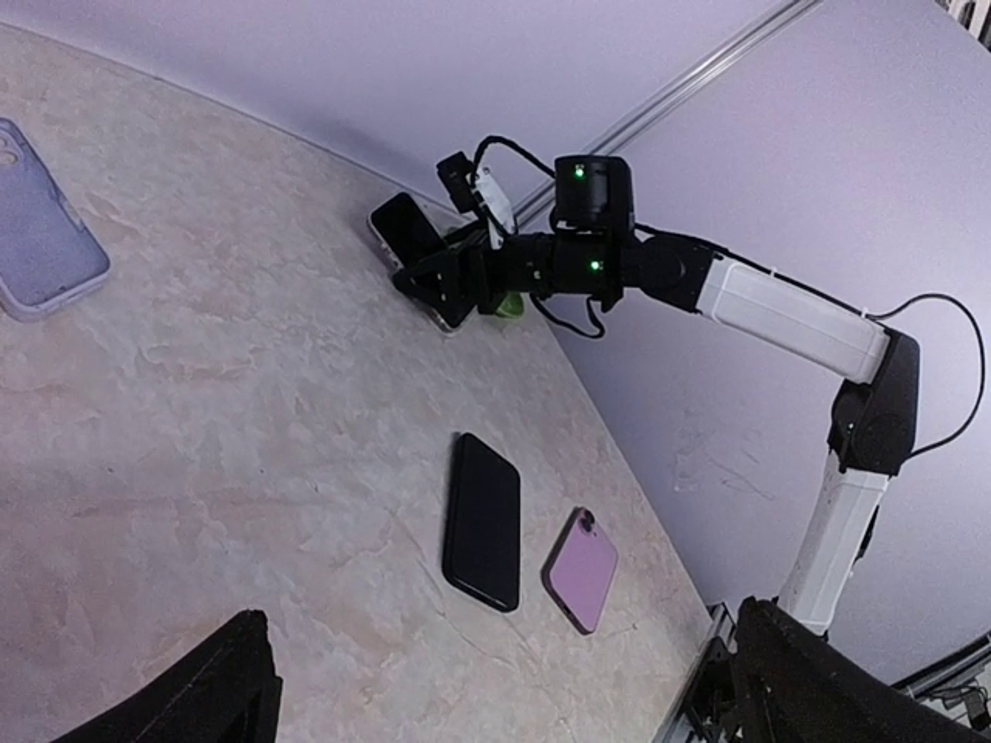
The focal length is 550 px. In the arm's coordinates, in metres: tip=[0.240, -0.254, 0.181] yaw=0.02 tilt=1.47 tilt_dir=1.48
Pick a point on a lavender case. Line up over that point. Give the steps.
Lavender case: at (53, 262)
Where the gripper would land: (185, 741)
Offset right in the image ≈ -0.178 m
Offset up in the image ≈ 0.174 m
Image right, in the arm's axes = (cos(yaw), sin(yaw)) = (cos(0.02), sin(0.02)) = (1.000, 0.020)
Image up, in the arm's axes = (-sin(yaw), cos(yaw)) = (-0.020, 1.000)
Move = offset right × image right + offset up × image up = -0.178 × (1.000, 0.020) + 0.174 × (-0.020, 1.000) = (-0.181, 0.170) m
New position = tip + move = (0.240, -0.254) + (-0.181, 0.170) = (0.059, -0.084) m
Distance to move = √((-0.181)² + 0.170²) = 0.248 m
Lined up before moving (within 0.02 m)? 0.248 ≥ 0.02, so no
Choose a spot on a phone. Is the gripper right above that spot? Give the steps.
Phone: at (480, 561)
Where the gripper would land: (185, 741)
Offset right in the image ≈ 0.160 m
Offset up in the image ≈ 0.185 m
Image right, in the arm's axes = (cos(yaw), sin(yaw)) = (cos(0.02), sin(0.02)) = (1.000, 0.020)
Image up, in the arm's axes = (-sin(yaw), cos(yaw)) = (-0.020, 1.000)
Move = offset right × image right + offset up × image up = 0.160 × (1.000, 0.020) + 0.185 × (-0.020, 1.000) = (0.156, 0.188) m
New position = tip + move = (0.240, -0.254) + (0.156, 0.188) = (0.396, -0.066) m
Distance to move = √(0.156² + 0.188²) = 0.244 m
Lined up (within 0.02 m)? 0.244 ≥ 0.02, so no
